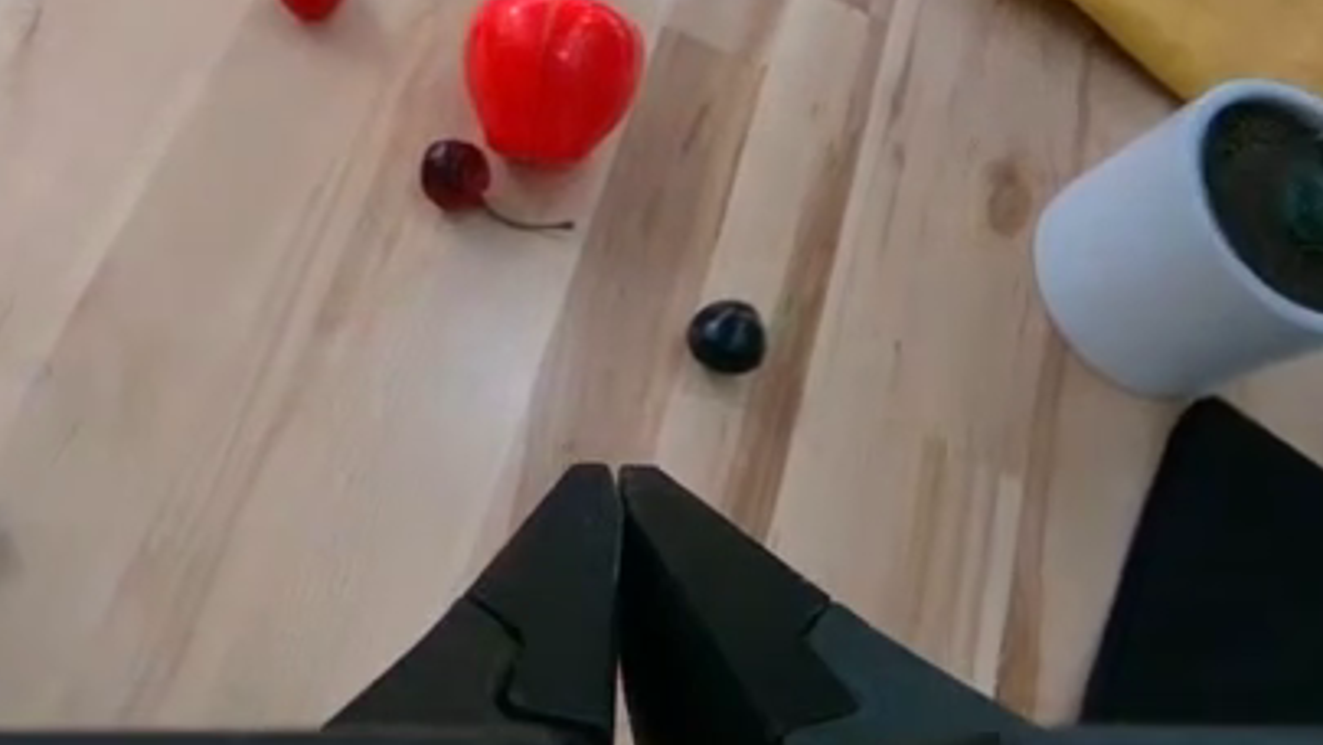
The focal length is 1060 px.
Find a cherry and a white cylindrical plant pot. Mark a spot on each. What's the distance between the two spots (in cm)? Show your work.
Cherry: pixel (452, 161), depth ≈ 33.5 cm
White cylindrical plant pot: pixel (1164, 308), depth ≈ 35.8 cm
Gap in the image plane ≈ 24.5 cm
Depth gap = 35.8 − 33.5 = 2.3 cm
Total distance = √(gap in the image plane² + depth gap²) = √(24.5² + 2.3²) = 24.6 cm
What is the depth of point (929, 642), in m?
0.343
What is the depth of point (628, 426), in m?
0.341
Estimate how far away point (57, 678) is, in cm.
27.5
